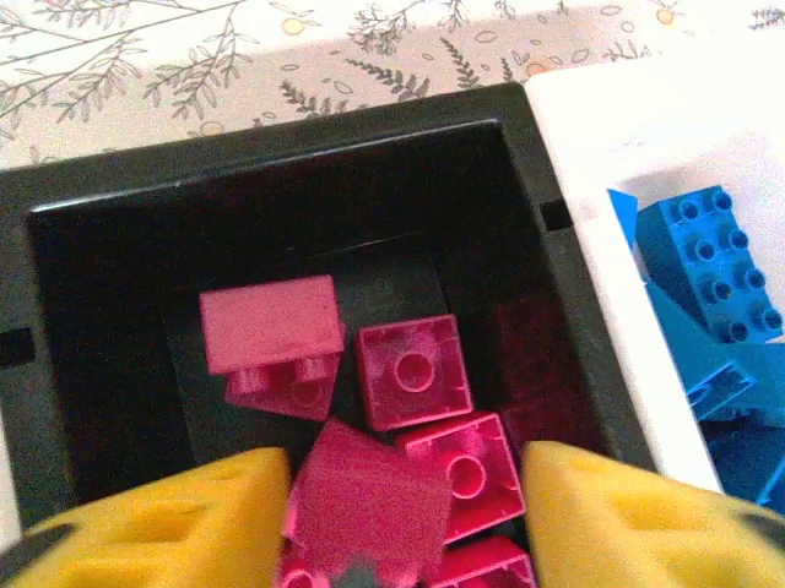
<question>To reach the pink brick at [412, 370] in this image, which way should the blue brick at [693, 244] go vertically?</question>
<answer>Down.</answer>
<question>Which side is the blue brick at [693, 244] on compared to the pink brick at [412, 370] in the image, right or left?</question>
<answer>Right.</answer>
